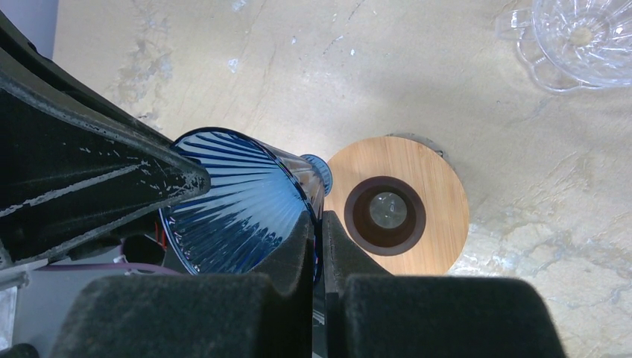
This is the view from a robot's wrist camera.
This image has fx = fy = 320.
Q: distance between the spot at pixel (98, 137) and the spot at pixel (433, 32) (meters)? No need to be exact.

approx 0.30 metres

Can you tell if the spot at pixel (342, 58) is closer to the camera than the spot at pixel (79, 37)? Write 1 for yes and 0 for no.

1

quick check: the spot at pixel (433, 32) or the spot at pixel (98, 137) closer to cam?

The spot at pixel (98, 137) is closer to the camera.

